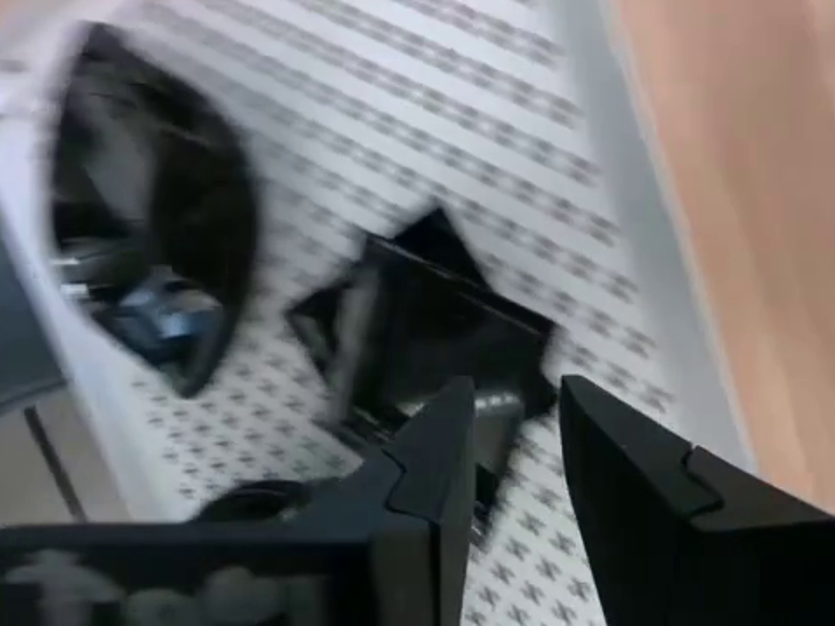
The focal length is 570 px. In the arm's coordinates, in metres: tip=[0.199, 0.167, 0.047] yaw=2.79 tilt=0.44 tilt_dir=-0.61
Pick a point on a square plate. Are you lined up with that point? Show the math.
Square plate: pixel (435, 331)
Spot straight below the gripper: (594, 333)
Gap right in the image ~ -0.040 m
Gap up in the image ~ 0.000 m
Image right, in the arm's axes = (cos(yaw), sin(yaw)) = (cos(2.79), sin(2.79)) = (-0.939, 0.344)
Image up, in the arm's axes = (-sin(yaw), cos(yaw)) = (-0.344, -0.939)
Move = gap right * image right + gap up * image up = -0.040 * (-0.939, 0.344) + 0.000 * (-0.344, -0.939) = (0.038, -0.014) m
Goal = tip + move = (0.199, 0.167) + (0.038, -0.014) = (0.237, 0.153) m
Length of the move = sqrt(0.038**2 + (-0.014)**2) = 0.040 m
Lined up (within 0.02 m)? 0.040 >= 0.02, so no
